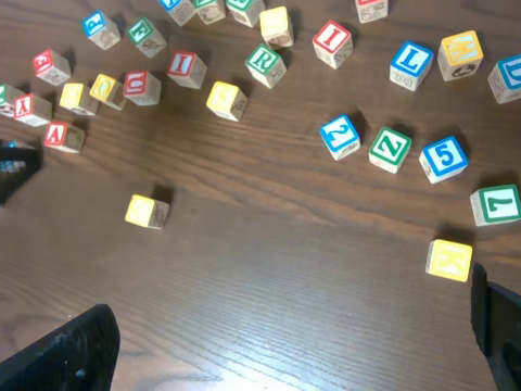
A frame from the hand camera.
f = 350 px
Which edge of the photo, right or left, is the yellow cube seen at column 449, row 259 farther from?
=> left
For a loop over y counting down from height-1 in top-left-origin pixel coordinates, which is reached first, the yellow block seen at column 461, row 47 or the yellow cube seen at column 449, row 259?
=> the yellow cube
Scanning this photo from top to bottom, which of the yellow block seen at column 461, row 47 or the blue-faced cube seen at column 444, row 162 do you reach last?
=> the blue-faced cube
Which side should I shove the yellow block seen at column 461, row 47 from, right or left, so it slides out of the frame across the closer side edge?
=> left
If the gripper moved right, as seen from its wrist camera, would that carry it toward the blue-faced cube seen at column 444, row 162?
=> yes
